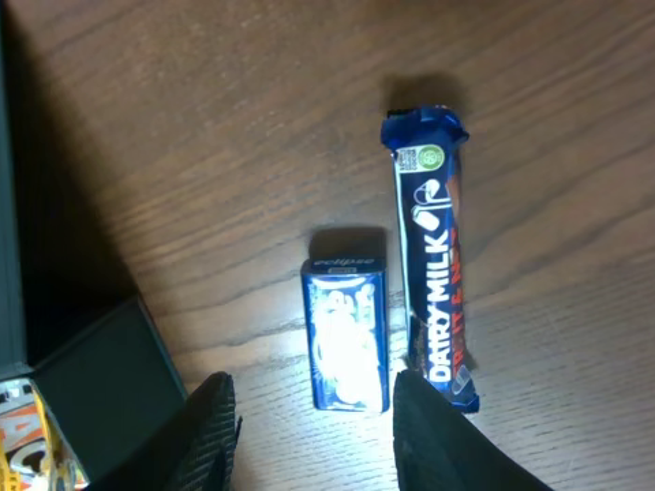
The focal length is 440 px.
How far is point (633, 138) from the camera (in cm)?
18.2
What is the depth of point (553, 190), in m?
0.194
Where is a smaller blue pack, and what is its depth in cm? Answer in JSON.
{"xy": [344, 281], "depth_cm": 20.1}
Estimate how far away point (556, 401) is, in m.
0.224
